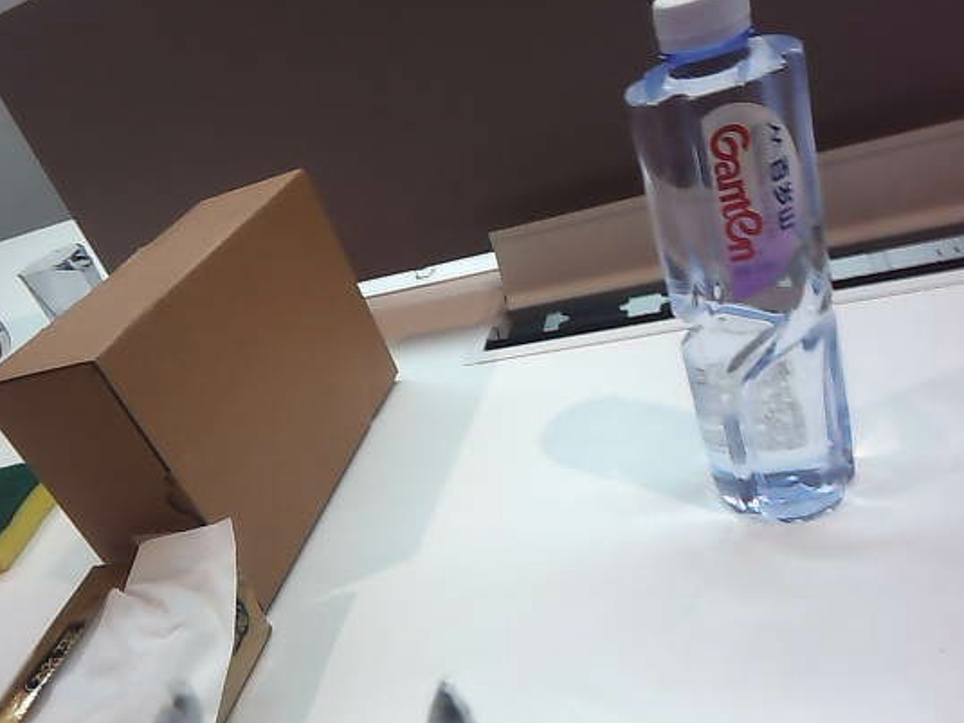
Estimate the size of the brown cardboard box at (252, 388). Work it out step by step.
Physical size ≈ 24.1 cm
Opposite edges: (77, 528), (363, 301)
Size in the image = √((363 - 77)² + (528 - 301)²) = 365 px
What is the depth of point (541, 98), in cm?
60.2
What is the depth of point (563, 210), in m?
0.649
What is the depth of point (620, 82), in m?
0.580
